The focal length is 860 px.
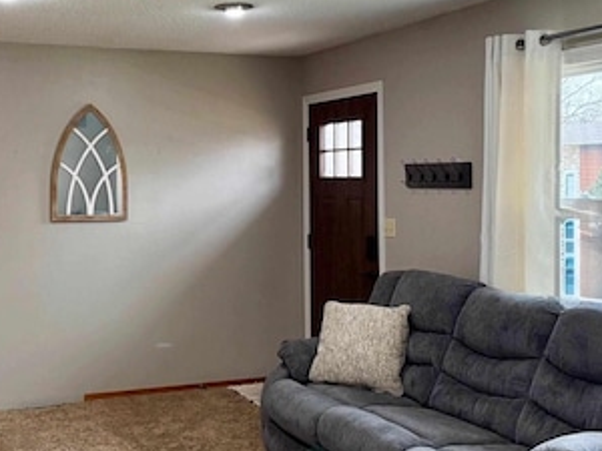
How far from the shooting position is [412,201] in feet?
17.2

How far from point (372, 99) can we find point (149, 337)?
223cm

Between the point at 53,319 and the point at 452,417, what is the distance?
2.86 m

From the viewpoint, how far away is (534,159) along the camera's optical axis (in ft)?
13.3

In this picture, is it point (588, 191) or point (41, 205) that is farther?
point (41, 205)

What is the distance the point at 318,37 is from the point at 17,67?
1.97 m

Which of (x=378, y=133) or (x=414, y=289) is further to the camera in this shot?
(x=378, y=133)

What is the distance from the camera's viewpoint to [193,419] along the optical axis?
5.29 meters

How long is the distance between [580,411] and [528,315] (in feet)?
1.75

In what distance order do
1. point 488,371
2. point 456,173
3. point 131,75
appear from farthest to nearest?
point 131,75 → point 456,173 → point 488,371

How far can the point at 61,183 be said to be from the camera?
5600 millimetres

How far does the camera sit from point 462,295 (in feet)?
14.0

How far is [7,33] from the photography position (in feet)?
16.6

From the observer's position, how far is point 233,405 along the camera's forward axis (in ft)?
18.5

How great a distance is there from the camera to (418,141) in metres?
5.13

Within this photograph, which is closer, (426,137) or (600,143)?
(600,143)

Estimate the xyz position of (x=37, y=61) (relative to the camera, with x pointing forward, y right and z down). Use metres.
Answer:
(5.45, -1.73, -1.08)

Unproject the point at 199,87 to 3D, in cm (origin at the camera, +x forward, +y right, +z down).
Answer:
(606, -72, -99)

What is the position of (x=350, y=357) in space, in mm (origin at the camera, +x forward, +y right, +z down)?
(4423, 236, 659)

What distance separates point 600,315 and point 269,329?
10.7 feet

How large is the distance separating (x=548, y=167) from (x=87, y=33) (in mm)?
2792

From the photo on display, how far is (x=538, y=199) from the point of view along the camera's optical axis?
161 inches

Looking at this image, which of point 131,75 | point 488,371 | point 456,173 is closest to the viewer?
point 488,371
